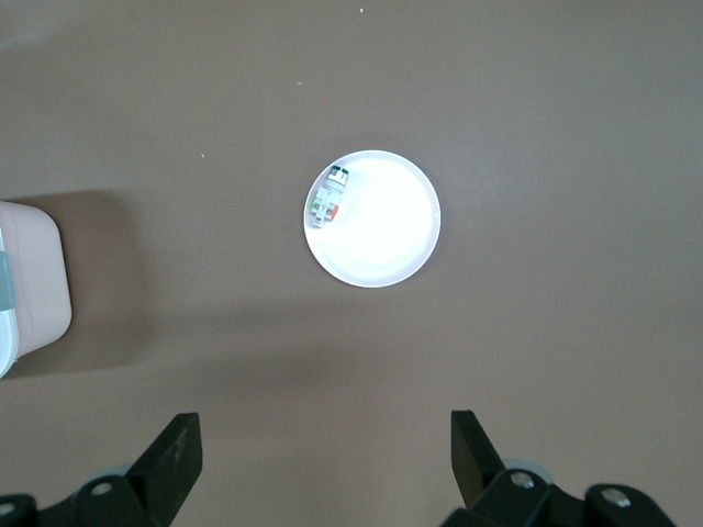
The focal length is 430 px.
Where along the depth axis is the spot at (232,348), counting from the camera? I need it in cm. Approximately 61.0 cm
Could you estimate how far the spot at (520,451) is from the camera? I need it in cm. Approximately 60.8 cm
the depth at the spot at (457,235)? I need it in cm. Approximately 59.0 cm
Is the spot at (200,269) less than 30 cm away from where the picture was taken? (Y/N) N
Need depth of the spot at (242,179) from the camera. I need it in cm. Approximately 59.2 cm
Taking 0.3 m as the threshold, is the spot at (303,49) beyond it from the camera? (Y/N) Y
